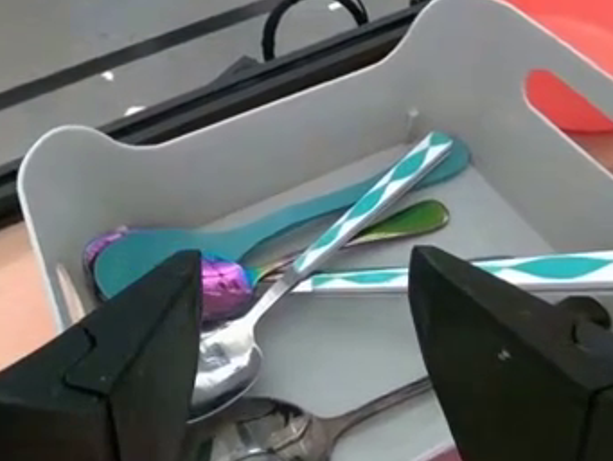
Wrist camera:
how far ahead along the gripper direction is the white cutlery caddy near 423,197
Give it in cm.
Around 15.1 centimeters to go.
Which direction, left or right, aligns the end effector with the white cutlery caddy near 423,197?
Right.
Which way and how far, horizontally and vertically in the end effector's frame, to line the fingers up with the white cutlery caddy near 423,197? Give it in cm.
You'd move 7.0 centimeters to the right and 5.0 centimeters down.
